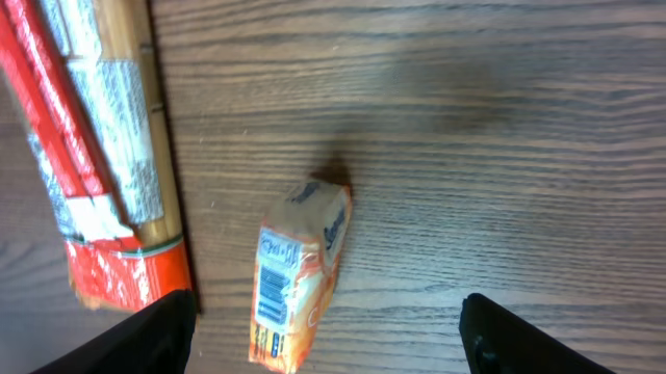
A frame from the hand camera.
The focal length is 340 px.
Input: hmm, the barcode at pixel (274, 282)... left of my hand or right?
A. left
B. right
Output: A. left
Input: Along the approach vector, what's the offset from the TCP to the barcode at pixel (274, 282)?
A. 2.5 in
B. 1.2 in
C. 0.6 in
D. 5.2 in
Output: B. 1.2 in
